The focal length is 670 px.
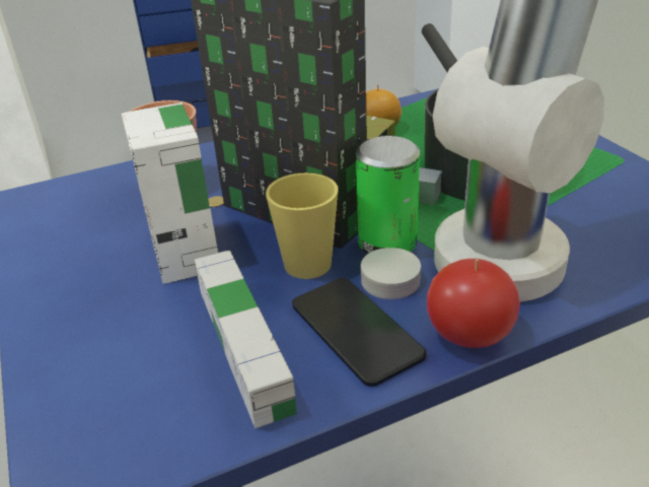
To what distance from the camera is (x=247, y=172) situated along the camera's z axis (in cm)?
78.6

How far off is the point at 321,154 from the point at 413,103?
0.426 m

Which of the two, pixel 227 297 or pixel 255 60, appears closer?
pixel 227 297

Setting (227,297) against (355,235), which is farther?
(355,235)

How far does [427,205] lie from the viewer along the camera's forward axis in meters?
0.823

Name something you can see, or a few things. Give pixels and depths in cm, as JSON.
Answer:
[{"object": "can", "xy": [387, 194], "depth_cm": 68.1}, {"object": "box", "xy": [171, 188], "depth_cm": 66.3}, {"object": "block", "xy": [429, 186], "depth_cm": 80.9}, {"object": "phone", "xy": [359, 332], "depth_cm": 63.0}]

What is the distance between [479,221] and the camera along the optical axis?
0.657 metres

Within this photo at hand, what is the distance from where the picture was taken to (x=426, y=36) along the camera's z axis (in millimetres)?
1001

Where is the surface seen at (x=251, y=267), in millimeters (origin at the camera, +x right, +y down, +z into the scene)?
(-80, 26, 737)

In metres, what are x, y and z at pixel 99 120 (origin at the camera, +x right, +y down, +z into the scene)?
(-0.908, -0.498, 2.705)

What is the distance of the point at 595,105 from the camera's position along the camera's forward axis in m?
0.587

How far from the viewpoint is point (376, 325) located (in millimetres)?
637

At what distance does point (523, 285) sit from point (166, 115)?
40.0 cm

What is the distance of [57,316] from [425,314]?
0.375m

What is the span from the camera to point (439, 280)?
598 millimetres

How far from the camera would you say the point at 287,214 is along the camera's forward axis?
0.660m

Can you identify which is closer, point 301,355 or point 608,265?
point 301,355

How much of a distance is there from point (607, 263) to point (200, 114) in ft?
6.798
